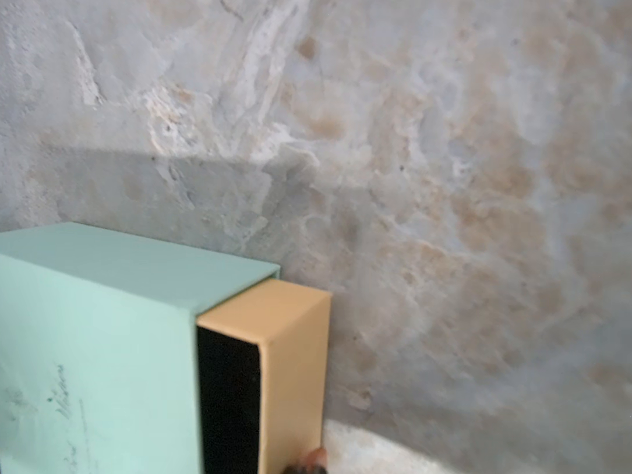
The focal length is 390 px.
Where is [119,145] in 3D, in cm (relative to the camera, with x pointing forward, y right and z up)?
(12.9, -6.4, 2.7)

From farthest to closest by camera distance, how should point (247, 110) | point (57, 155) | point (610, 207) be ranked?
1. point (57, 155)
2. point (247, 110)
3. point (610, 207)

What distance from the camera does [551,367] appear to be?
0.08 metres

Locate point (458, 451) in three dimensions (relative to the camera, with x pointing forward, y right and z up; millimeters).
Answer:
(94, 35, -50)

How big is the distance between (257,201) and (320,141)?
0.079 feet

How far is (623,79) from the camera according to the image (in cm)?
7.1

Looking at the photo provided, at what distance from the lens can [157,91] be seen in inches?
4.65

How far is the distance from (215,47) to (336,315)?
0.07 m

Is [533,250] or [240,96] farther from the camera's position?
[240,96]

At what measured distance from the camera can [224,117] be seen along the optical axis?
109mm

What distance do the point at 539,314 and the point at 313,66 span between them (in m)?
0.07

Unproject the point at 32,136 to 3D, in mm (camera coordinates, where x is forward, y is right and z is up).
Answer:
(148, -107, 35)

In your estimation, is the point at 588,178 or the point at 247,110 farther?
the point at 247,110

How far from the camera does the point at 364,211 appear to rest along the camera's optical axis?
96 mm

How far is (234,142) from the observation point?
0.11 m

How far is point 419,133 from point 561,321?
0.05 meters

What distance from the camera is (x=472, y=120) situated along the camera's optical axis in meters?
0.08

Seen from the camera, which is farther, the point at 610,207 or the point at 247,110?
the point at 247,110

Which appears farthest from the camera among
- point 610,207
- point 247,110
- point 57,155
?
point 57,155

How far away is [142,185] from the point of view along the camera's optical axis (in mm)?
127

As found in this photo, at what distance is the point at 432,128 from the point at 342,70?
24mm

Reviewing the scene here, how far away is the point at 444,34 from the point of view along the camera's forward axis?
8.3 centimetres

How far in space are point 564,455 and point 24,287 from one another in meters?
0.14
